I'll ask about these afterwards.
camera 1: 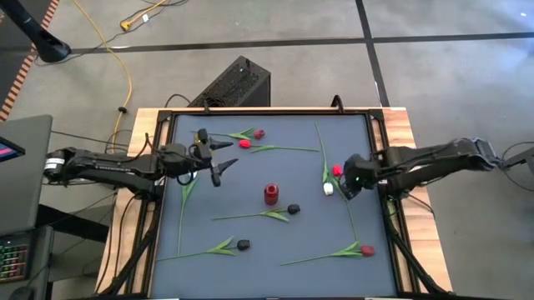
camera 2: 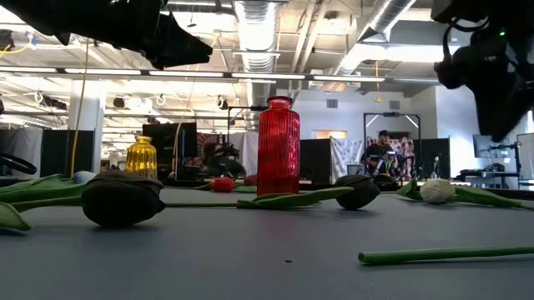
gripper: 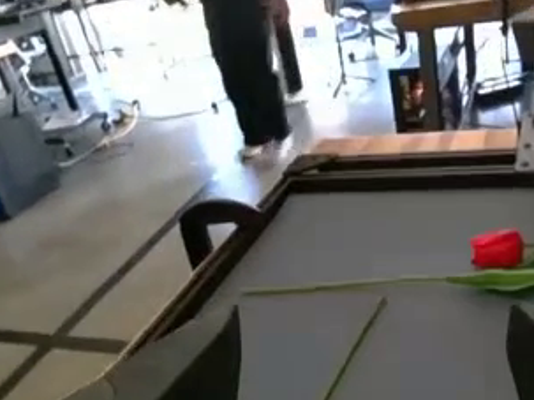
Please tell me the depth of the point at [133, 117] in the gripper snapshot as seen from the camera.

4.47 meters

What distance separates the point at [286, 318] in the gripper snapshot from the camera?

0.51 meters

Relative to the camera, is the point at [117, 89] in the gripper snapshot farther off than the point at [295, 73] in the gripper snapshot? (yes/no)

yes

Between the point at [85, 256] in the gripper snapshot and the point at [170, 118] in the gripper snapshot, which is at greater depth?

the point at [170, 118] in the gripper snapshot

